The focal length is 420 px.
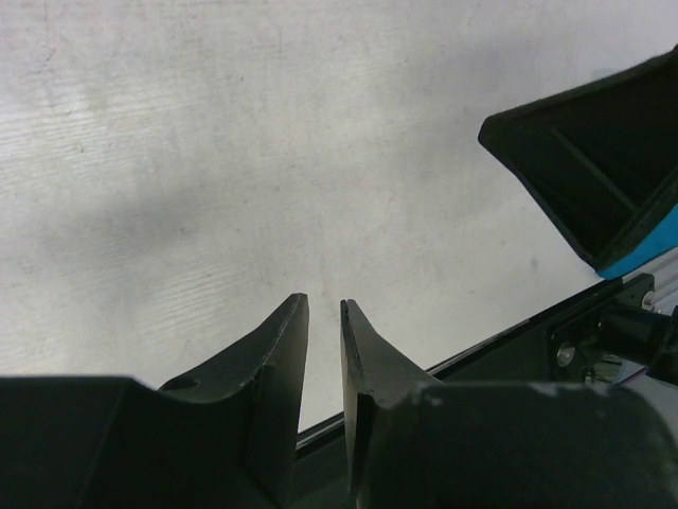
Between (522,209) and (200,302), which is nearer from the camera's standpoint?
(200,302)

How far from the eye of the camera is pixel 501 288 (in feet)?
1.35

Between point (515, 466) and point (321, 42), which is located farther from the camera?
point (321, 42)

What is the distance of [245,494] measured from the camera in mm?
68

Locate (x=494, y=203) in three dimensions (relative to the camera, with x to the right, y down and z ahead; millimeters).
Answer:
(150, -51, 387)

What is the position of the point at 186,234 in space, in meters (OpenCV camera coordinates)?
(-0.097, -0.015, 0.270)

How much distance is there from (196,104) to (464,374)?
34.1cm

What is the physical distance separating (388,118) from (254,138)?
0.11m

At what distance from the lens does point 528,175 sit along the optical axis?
0.16 m

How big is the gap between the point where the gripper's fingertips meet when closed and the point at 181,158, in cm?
16.5

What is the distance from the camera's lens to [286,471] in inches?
4.03

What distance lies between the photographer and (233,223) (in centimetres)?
28.2

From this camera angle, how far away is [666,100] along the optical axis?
0.12 meters

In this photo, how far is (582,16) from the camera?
1.310ft

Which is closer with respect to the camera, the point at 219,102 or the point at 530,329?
the point at 219,102

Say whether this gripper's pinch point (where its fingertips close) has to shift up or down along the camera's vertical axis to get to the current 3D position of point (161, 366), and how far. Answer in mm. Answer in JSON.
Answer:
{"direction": "down", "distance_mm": 56}

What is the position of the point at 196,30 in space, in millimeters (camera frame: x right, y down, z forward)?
(-85, -140, 252)

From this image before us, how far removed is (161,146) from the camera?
10.02 inches

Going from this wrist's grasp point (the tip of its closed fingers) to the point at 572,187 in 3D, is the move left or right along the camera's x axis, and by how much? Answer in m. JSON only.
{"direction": "right", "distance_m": 0.091}

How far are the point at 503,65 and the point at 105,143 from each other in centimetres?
32.8

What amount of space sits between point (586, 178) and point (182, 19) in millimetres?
239

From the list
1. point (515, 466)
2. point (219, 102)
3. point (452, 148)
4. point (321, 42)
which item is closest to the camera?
point (515, 466)

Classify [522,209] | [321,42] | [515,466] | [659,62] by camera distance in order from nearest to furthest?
[515,466] → [659,62] → [321,42] → [522,209]

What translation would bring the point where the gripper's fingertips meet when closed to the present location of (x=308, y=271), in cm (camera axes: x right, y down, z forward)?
(-1.5, -0.6, 16.4)

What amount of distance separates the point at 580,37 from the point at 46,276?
0.50 m

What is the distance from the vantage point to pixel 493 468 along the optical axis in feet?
0.09

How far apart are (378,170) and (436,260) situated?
0.10 metres
